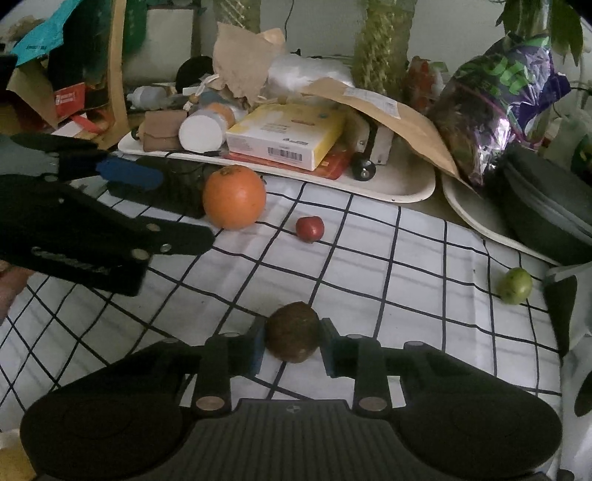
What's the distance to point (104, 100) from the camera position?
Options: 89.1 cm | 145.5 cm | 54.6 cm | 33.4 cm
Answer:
54.6 cm
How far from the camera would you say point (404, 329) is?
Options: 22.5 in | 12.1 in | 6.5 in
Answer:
6.5 in
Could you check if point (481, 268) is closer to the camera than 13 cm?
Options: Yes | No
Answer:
No
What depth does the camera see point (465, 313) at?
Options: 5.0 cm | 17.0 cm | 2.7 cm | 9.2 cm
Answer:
17.0 cm
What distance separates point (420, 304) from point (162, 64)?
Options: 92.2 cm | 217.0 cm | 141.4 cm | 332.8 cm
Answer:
92.2 cm
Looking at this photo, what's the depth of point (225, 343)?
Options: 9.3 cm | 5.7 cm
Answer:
9.3 cm
